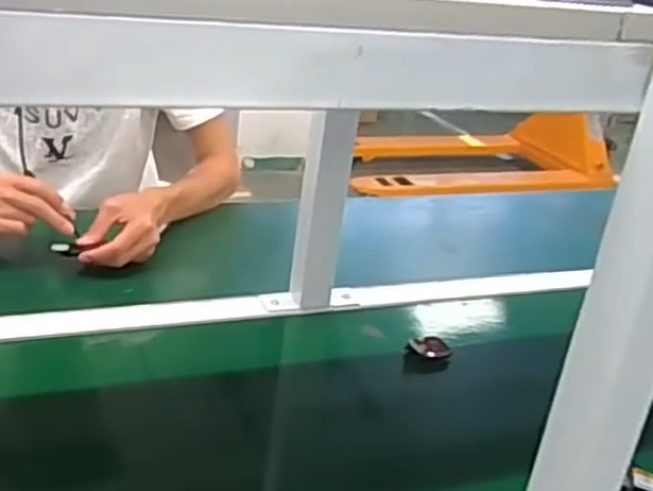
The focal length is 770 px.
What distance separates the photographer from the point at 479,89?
400 mm

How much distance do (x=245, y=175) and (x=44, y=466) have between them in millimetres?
1842

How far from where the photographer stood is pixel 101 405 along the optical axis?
1.185m

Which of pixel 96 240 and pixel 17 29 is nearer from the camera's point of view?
pixel 17 29

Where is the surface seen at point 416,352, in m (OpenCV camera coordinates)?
(0.095, 0.114, 0.844)

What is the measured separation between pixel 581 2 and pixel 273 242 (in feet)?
2.355

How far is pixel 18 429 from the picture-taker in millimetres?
1168

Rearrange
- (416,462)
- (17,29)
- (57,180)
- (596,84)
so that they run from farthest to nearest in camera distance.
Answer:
1. (57,180)
2. (416,462)
3. (596,84)
4. (17,29)

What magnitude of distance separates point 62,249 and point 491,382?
0.504 m

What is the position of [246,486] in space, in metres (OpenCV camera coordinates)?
(-0.120, 0.354, 1.149)

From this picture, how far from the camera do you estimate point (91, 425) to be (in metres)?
1.183

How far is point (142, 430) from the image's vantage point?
1181 mm

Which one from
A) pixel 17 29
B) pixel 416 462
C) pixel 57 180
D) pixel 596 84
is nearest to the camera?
pixel 17 29

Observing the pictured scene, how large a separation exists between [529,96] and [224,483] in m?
0.904

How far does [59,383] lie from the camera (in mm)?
1178

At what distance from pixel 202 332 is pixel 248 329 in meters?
0.076

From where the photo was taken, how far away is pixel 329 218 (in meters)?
0.863

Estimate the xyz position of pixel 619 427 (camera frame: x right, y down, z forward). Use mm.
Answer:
(181, 113, 499)

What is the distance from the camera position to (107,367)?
3.885 ft

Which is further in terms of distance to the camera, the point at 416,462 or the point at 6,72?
the point at 416,462

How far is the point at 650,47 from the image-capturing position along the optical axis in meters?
0.431

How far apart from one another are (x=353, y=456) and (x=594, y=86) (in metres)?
0.564

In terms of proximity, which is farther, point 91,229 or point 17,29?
point 91,229
